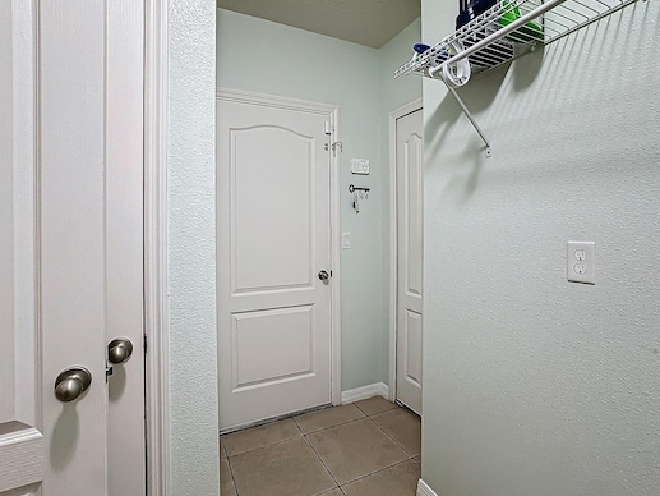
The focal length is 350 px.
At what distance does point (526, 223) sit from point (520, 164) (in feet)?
0.64

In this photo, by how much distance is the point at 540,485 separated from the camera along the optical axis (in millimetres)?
1161

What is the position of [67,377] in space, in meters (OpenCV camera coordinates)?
(-0.52, 0.25, 0.71)

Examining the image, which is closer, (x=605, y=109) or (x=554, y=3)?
(x=554, y=3)

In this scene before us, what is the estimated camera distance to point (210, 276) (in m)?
1.14

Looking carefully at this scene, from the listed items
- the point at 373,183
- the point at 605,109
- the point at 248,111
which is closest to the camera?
the point at 605,109

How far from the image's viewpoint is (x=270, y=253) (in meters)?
2.28

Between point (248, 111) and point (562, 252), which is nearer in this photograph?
point (562, 252)

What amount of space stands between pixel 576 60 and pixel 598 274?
61cm

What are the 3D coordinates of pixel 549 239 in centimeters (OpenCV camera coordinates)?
(67, -3, 109)

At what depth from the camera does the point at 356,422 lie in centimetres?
233

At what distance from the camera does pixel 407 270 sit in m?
2.45

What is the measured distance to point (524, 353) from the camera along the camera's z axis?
1180 millimetres

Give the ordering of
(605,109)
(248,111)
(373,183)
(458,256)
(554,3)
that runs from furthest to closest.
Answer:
1. (373,183)
2. (248,111)
3. (458,256)
4. (605,109)
5. (554,3)

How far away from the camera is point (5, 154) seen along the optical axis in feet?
2.14

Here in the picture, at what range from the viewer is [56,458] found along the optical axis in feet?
2.40

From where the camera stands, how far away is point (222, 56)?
6.72ft

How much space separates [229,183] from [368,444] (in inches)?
68.1

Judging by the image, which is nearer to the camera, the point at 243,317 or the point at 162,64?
the point at 162,64

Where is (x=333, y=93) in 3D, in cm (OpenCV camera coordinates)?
(2, -107, 238)

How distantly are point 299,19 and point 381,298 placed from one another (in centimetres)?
197

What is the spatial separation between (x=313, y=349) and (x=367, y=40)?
2.18 m

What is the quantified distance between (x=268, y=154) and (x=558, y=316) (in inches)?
69.8
